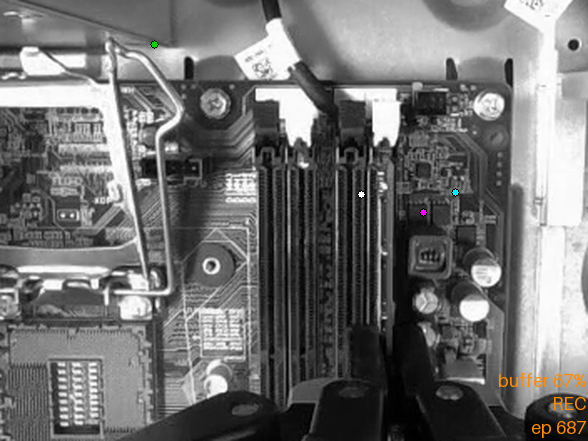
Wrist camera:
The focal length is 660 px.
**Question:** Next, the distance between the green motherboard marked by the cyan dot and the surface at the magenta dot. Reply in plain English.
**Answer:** My estimate is 1.0 cm.

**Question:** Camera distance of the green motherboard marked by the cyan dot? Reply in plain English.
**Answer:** Its depth is about 17.4 cm.

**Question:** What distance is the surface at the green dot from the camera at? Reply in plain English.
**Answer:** It's 16.8 cm away.

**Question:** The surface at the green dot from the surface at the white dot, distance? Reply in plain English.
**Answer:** Straight line: 6.5 cm.

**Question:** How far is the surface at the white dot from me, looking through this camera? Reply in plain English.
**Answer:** Approximately 16.0 cm.

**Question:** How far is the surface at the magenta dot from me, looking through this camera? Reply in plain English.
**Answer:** I'd estimate 17.4 cm.

